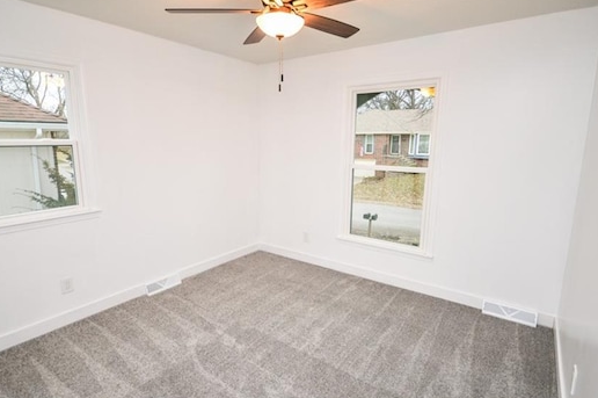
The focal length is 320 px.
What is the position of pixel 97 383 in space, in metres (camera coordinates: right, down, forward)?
(-1.28, 1.17, 1.98)

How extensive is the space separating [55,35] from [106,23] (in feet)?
1.36

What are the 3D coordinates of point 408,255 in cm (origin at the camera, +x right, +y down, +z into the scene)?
(112, 59, 338)

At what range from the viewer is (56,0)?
2.16 m

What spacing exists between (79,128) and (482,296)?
3.79 meters

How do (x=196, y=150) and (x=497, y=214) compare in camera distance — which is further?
(x=196, y=150)

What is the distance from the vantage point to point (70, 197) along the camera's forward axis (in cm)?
262

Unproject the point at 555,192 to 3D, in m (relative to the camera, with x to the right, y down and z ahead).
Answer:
(1.99, -0.05, 2.62)

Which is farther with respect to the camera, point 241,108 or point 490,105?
point 241,108

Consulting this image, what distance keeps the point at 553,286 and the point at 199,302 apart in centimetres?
304

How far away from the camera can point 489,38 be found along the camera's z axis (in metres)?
2.73

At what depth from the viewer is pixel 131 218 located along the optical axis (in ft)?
9.75

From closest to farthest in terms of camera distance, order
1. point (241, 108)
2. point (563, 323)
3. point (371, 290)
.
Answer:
point (563, 323)
point (371, 290)
point (241, 108)

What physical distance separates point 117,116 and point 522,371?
3636 mm

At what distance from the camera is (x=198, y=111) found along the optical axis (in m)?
3.44

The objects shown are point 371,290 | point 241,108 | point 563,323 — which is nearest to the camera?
point 563,323

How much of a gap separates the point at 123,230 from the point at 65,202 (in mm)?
522

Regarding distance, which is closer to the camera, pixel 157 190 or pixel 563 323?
pixel 563 323

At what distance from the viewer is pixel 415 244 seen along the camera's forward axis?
3.44 m

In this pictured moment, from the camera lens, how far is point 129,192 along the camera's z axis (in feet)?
9.60

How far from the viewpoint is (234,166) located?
399 centimetres

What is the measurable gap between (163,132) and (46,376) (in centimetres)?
214

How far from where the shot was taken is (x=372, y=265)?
3.61m
